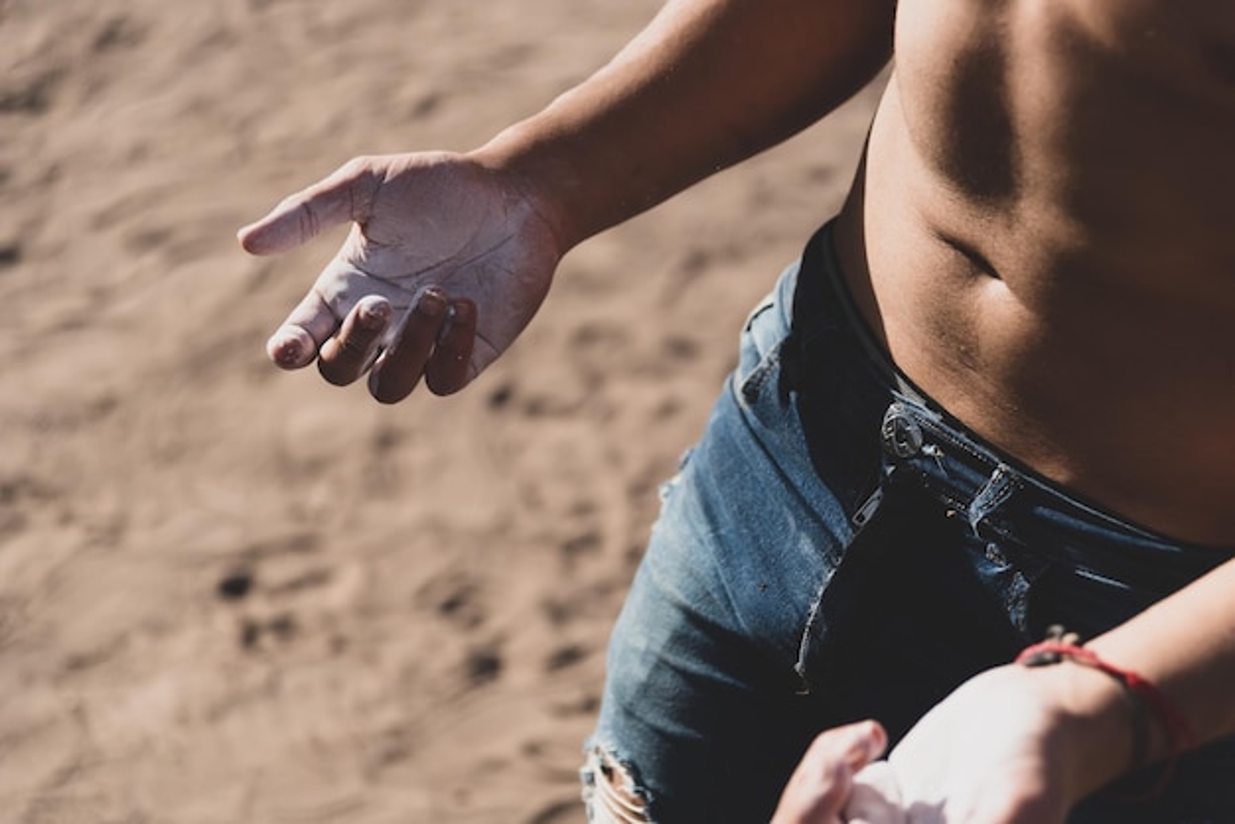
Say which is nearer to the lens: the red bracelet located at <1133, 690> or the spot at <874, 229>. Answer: The red bracelet located at <1133, 690>.
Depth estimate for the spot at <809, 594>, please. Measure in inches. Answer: Around 47.9 inches.
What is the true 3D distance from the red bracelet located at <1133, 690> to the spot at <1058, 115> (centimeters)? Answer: Around 24.0 centimeters.
